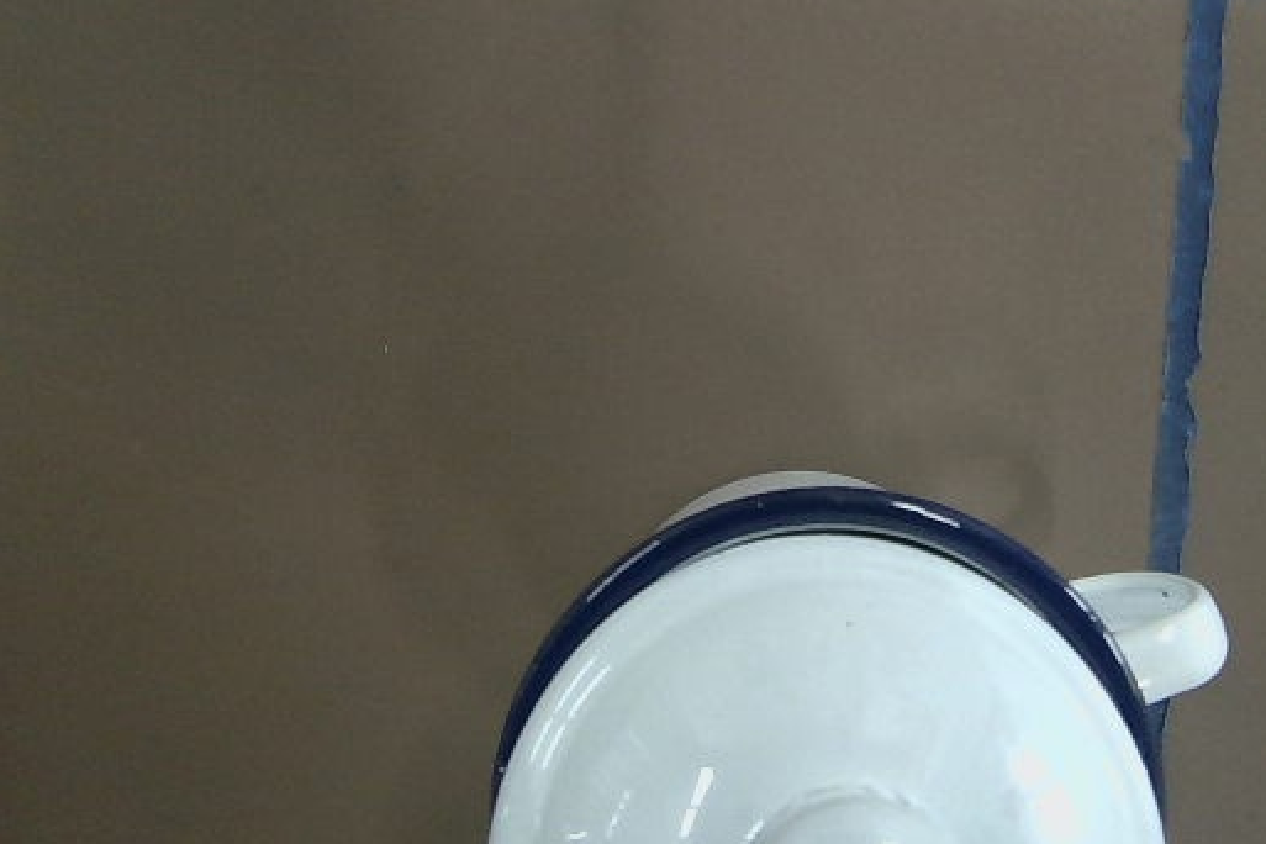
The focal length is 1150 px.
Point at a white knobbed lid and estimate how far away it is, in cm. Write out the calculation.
Pixel: (847, 771)
Edge pixels: (512, 750), (1138, 750)
Size in the image = 1138 - 512 = 626 px
True size ≈ 9.3 cm
Distance from the camera = focal length * true size / size in the image = 1150 * 9.3 / 626 = 17.1 cm
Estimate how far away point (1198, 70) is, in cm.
28.5
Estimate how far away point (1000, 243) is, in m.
0.286
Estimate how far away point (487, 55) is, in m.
0.284
